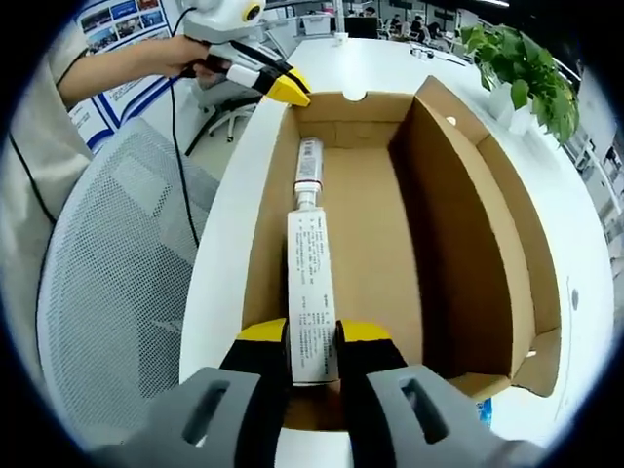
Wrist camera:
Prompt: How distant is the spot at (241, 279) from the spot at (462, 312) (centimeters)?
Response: ~20.4 cm.

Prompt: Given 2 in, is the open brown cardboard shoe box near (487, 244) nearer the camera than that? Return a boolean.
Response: False

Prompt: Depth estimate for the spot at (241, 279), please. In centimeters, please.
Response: ~19.6 cm.

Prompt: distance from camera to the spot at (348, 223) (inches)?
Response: ~8.3 in.

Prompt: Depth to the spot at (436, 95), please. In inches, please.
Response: ~7.1 in.

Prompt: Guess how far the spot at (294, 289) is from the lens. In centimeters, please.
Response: ~12.1 cm.

